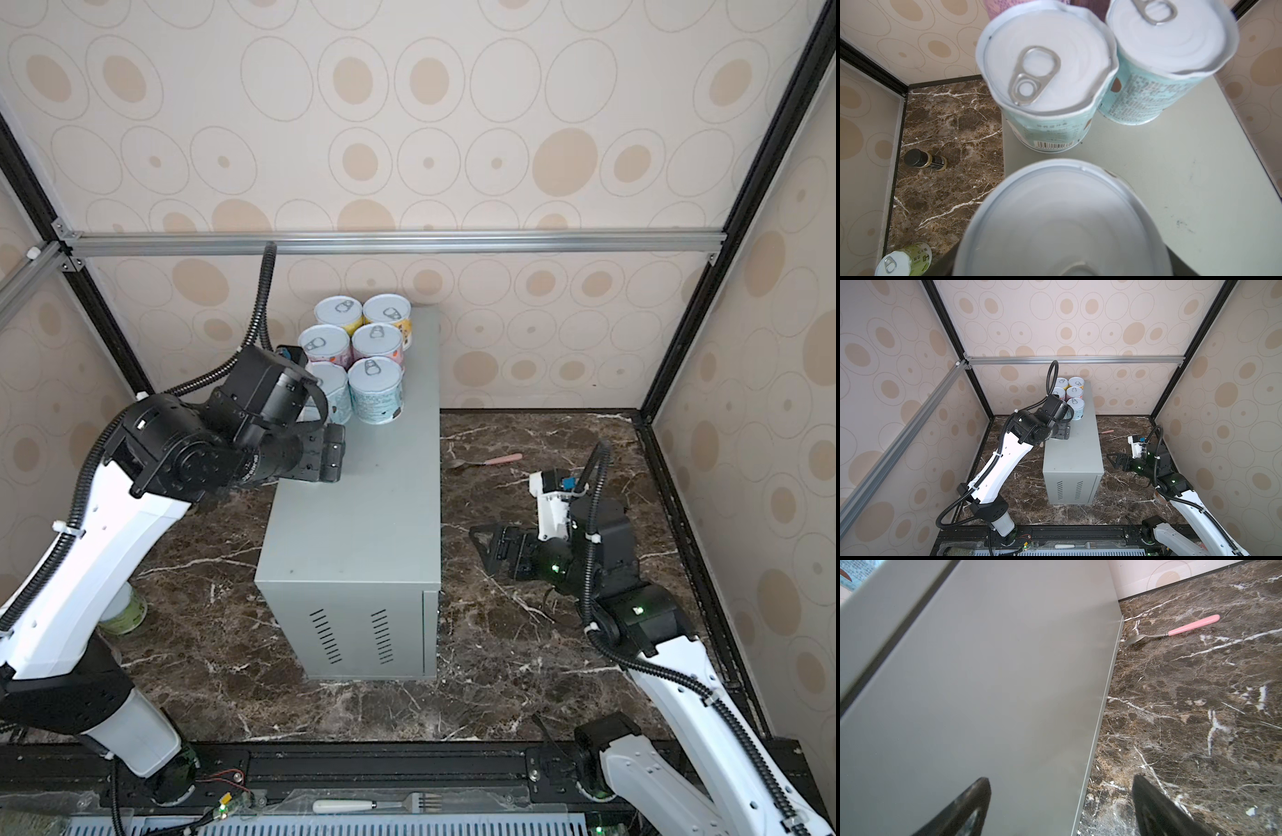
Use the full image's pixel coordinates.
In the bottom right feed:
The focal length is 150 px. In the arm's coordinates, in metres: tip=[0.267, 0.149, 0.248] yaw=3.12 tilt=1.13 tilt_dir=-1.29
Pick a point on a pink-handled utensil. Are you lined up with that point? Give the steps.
Pink-handled utensil: at (1194, 624)
Spot straight below the gripper: (1133, 797)
Error right in the picture: about 0.194 m
Error up in the picture: about 0.282 m
Picture right, in the arm's axes = (cos(yaw), sin(yaw)) = (cos(3.12), sin(3.12)) = (-1.000, 0.022)
Picture up, in the arm's axes = (-sin(yaw), cos(yaw)) = (-0.022, -1.000)
Move = error right * picture right + error up * picture up = 0.194 * (-1.000, 0.022) + 0.282 * (-0.022, -1.000) = (-0.200, -0.278) m
Goal = tip + move = (0.267, 0.149) + (-0.200, -0.278) = (0.067, -0.129) m
Length of the move = sqrt((-0.200)^2 + (-0.278)^2) = 0.342 m
Lined up (within 0.02 m)? 0.342 >= 0.02, so no
